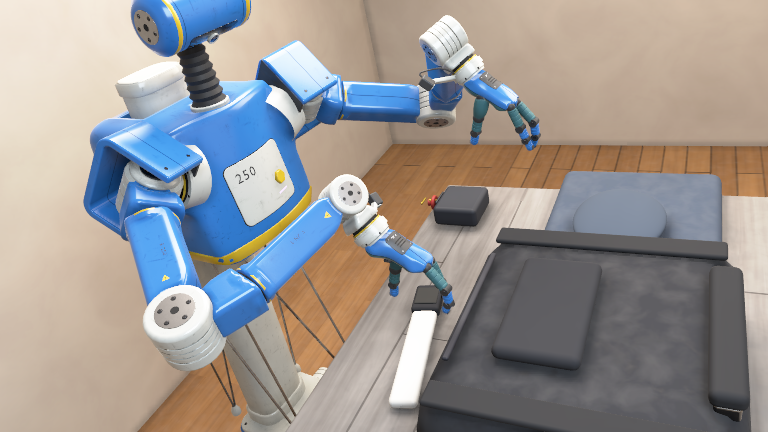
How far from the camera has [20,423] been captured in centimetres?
186.0

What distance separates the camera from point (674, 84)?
3.126 m

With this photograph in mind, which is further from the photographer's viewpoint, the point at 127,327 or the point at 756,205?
the point at 127,327

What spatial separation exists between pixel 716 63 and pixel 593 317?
2510mm

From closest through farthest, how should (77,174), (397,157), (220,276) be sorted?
(220,276), (77,174), (397,157)

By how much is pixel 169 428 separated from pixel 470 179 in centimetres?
198.2

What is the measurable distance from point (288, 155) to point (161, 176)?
0.379m

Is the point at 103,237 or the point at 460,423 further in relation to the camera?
the point at 103,237

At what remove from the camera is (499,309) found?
1094 mm

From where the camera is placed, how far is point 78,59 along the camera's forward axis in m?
1.963

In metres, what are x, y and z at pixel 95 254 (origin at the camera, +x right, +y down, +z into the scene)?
(-0.968, 0.129, 2.061)

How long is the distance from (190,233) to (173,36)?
1.290 feet

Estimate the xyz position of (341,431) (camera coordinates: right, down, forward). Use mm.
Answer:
(-77, 393, 1120)

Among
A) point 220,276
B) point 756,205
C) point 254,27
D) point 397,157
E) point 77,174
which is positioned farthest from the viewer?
point 397,157

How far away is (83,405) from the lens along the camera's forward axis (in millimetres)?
2054

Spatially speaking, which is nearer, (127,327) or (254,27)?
(127,327)

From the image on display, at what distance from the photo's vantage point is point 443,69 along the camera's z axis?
1150 mm

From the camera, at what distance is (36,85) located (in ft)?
6.048

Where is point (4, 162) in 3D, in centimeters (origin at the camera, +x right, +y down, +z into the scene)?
(-109.4, -15.4, 177.1)

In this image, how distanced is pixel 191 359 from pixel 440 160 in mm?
2939

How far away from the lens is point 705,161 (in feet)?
10.156

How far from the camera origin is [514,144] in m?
3.677

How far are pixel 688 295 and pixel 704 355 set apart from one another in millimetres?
139
